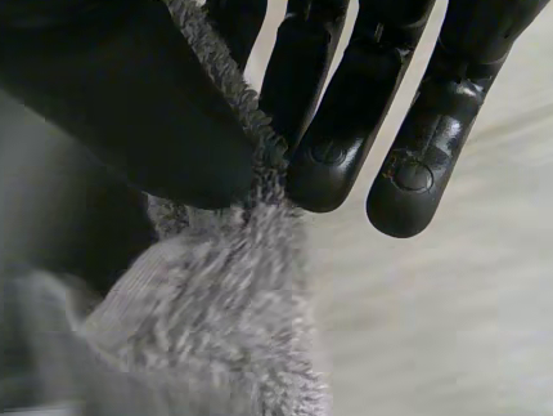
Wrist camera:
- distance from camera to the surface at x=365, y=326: 55 centimetres.
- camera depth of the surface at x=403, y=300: 56 centimetres.
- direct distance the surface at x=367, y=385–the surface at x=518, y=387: 15 centimetres.
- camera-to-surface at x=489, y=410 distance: 51 centimetres.
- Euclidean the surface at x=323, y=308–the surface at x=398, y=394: 12 centimetres.
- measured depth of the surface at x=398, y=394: 52 centimetres.
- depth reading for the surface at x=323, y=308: 56 centimetres.
